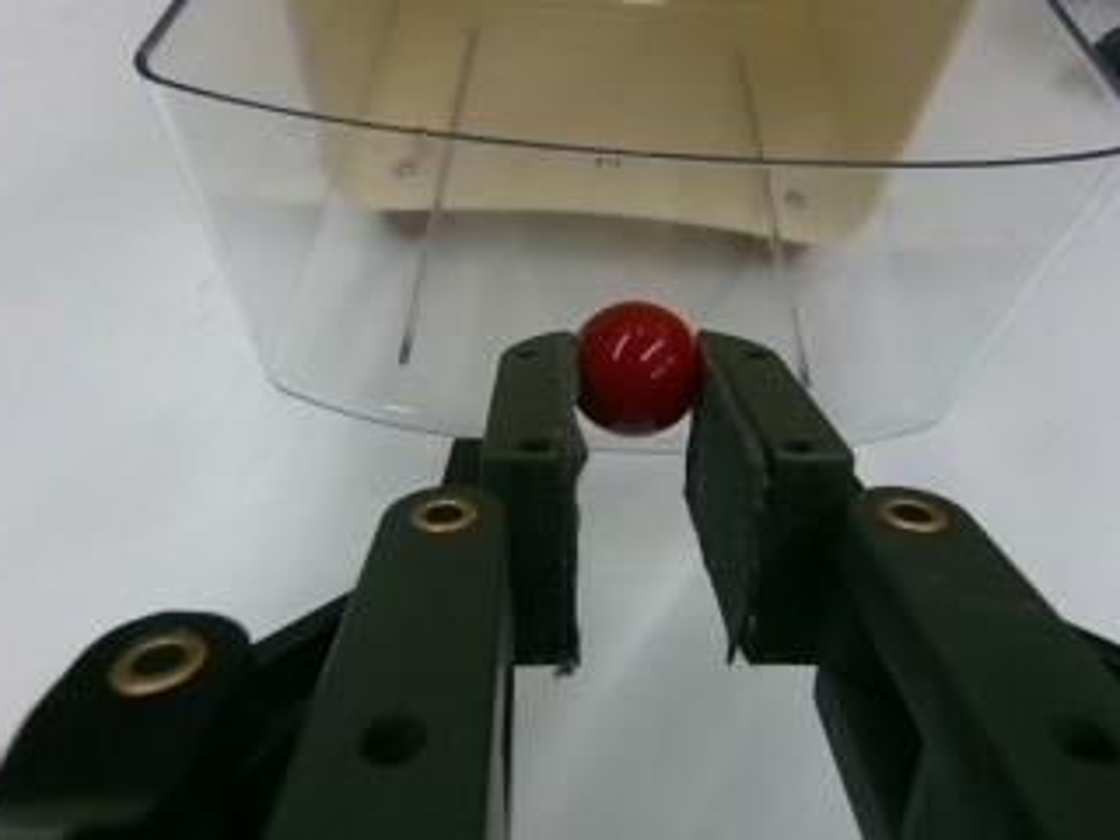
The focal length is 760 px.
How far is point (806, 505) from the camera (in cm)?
8.1
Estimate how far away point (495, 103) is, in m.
0.234
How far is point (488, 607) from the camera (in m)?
0.063
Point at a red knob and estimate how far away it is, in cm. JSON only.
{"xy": [635, 369], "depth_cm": 10.8}
